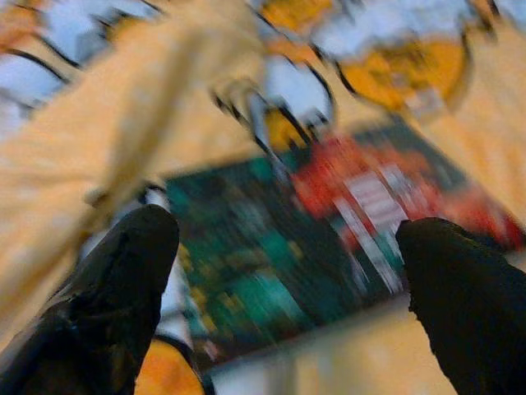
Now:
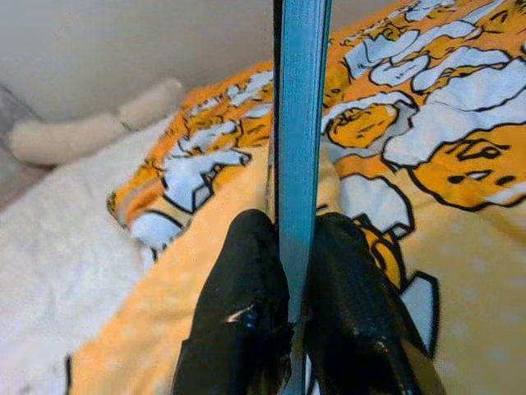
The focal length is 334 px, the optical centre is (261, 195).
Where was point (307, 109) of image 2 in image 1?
moved
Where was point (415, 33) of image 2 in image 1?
out of view
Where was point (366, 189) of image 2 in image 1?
[288, 71]
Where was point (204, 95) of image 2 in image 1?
out of view
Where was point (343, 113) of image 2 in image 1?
out of view
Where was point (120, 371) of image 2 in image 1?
out of view
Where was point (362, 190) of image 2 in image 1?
[283, 71]
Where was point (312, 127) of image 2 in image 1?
moved
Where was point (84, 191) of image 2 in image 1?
out of view
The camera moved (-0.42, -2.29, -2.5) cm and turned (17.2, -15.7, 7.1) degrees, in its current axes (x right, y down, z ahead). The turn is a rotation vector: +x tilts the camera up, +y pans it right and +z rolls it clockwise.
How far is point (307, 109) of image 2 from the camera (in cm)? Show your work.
Same point in image 1: it moved, so can't triangulate
Depth ≈ 7.4 cm
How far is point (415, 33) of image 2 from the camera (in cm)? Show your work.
Same point in image 1: out of view, so can't triangulate
Depth ≈ 70.7 cm
